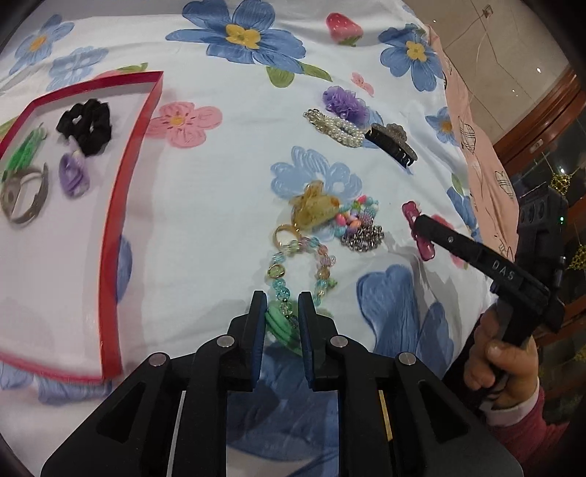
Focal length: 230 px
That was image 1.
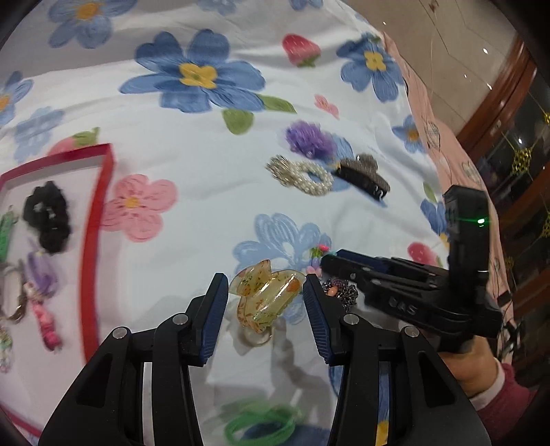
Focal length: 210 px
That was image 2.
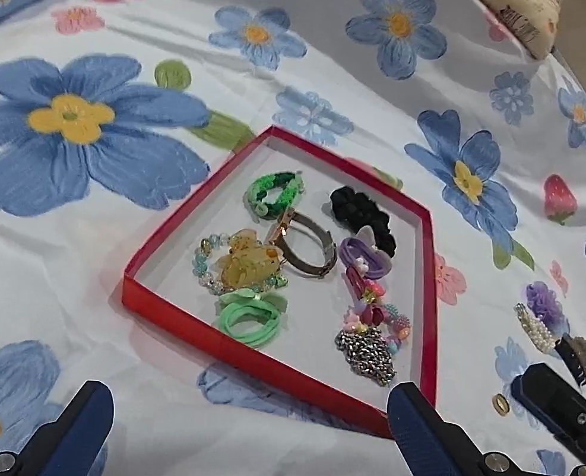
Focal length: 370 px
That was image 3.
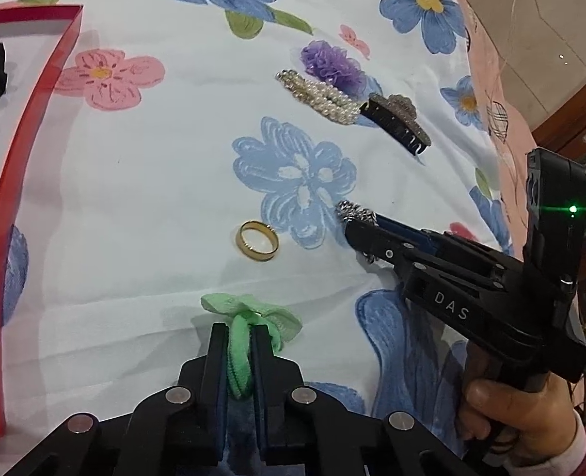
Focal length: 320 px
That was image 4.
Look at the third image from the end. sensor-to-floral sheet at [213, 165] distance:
23 cm.
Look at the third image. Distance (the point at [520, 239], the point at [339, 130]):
42 cm.
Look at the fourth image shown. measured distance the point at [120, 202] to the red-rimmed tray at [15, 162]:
6 cm.
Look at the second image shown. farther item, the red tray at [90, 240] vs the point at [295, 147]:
The point at [295, 147].
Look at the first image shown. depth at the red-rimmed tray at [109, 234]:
10 cm.
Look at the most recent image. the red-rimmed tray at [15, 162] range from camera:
10 cm.
